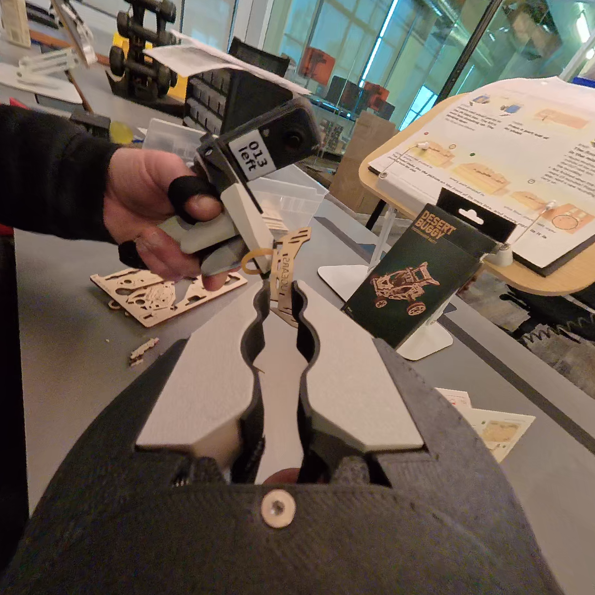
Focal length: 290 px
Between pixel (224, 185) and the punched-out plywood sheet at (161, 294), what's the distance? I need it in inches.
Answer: 7.2
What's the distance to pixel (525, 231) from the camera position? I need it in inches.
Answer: 13.3
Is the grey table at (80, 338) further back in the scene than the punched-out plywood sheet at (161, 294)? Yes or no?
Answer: no
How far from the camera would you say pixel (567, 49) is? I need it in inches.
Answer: 146.7
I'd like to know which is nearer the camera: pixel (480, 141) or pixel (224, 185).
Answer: pixel (224, 185)
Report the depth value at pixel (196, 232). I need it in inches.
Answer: 7.6
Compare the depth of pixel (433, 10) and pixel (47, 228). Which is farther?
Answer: pixel (433, 10)
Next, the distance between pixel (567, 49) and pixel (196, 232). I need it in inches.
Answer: 219.7
